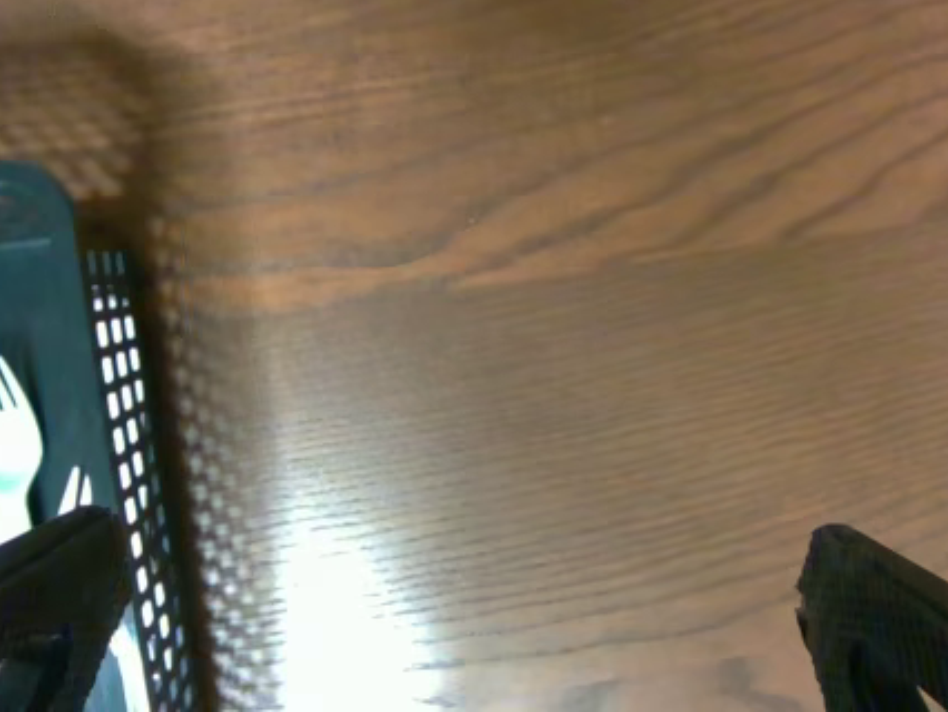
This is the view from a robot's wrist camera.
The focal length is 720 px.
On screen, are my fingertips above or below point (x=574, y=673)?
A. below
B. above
B. above
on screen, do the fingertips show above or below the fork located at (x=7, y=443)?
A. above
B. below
B. below
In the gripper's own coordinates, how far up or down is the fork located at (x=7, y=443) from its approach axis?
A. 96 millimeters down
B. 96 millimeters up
A. 96 millimeters down
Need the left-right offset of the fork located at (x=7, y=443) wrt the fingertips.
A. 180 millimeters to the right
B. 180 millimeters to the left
B. 180 millimeters to the left
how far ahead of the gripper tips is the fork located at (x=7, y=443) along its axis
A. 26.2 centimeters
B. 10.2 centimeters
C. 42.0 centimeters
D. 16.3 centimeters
D. 16.3 centimeters
